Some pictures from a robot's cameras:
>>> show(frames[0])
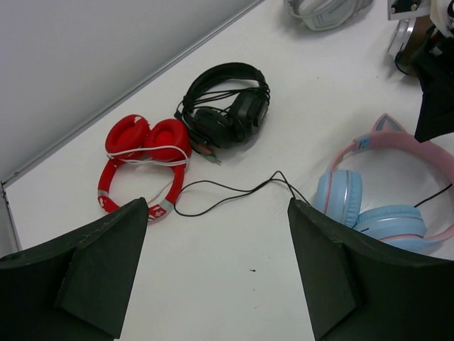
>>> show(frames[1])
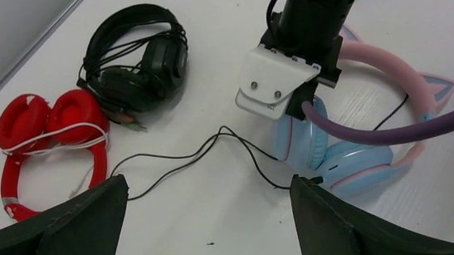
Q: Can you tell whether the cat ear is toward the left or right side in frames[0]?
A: right
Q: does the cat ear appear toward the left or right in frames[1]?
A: right
